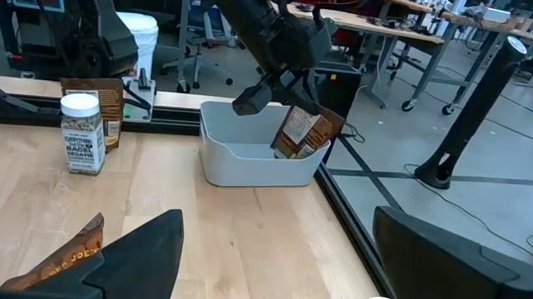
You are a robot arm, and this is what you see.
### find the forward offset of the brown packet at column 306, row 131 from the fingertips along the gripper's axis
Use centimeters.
40.3

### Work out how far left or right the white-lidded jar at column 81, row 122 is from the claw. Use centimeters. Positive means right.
-22.2

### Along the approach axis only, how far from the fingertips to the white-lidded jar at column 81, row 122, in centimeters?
30.7

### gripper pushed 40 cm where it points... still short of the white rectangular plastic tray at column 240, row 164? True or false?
False.

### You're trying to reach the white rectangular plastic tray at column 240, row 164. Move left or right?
left

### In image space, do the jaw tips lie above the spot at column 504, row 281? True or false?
True.

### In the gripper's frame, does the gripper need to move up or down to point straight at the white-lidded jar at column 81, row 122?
down

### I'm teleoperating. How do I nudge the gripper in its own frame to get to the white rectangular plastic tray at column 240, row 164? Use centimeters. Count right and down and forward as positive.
(-2.0, 10.5, 34.2)

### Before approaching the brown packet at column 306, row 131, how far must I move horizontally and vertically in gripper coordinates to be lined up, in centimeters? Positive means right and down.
(8.5, 7.0)

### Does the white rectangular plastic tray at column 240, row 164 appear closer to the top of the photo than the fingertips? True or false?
True.

